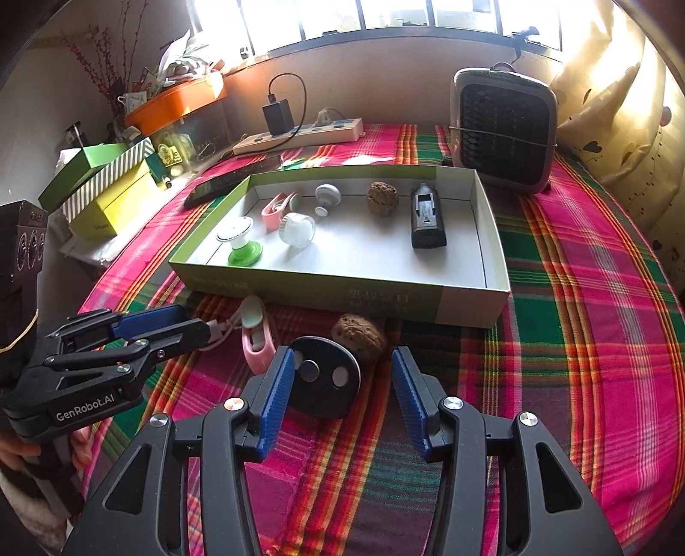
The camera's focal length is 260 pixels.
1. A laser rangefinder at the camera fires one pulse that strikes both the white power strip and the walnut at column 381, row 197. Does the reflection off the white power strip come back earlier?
no
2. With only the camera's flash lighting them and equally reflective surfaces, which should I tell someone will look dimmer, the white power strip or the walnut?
the white power strip
